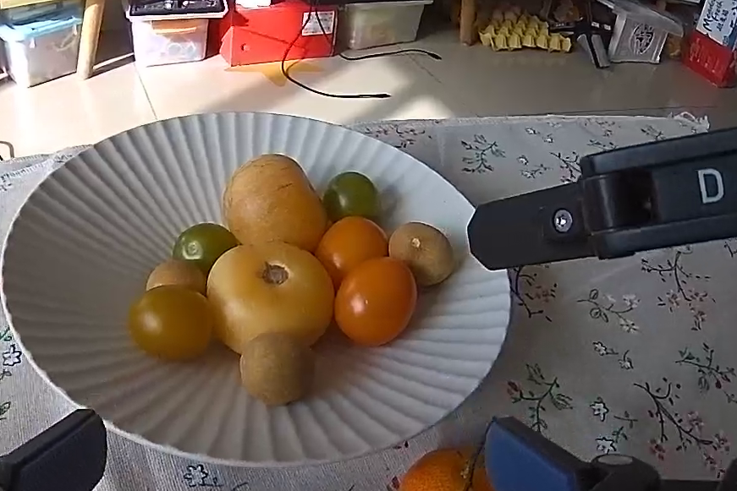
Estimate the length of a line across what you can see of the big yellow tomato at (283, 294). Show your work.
Physical size ~ 4.7 cm
Edge pixels: (210, 302), (334, 290)
Size in the image = sqrt((334 - 210)**2 + (302 - 290)**2) = 125 px
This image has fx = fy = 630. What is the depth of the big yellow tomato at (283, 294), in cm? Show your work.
Distance = focal length * physical size / size in the image = 630 * 4.7 / 125 = 23.7 cm
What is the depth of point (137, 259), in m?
0.272
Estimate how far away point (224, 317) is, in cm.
23.1
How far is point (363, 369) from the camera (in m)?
0.236
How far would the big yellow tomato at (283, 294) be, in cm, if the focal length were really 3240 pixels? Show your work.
Distance = focal length * physical size / size in the image = 3240 * 4.7 / 125 = 121.8 cm
